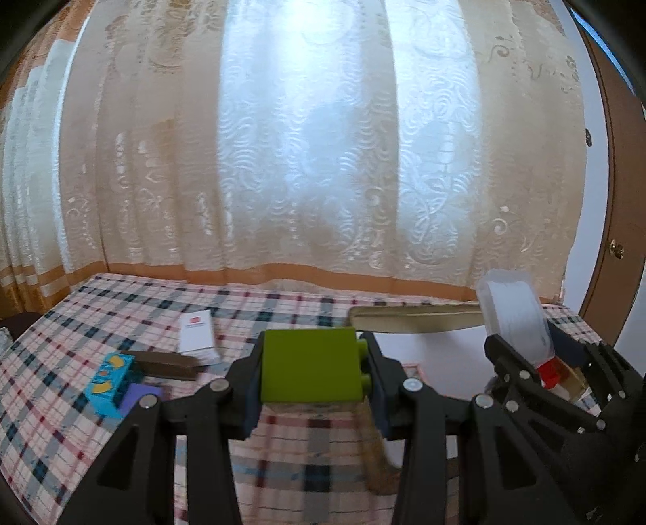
### How much farther than the plaid cloth at (283, 456) is the white box at (198, 337) from the camera?
approx. 90 mm

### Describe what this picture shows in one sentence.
Black gripper arms reach over a table with a plaid cloth, with a green block between them, several small items around, and pale curtains behind.

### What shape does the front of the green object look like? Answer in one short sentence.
Its front looks roughly rectangular.

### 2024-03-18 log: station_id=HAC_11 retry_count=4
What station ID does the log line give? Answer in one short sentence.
The station ID is HAC_11.

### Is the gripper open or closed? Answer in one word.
Open

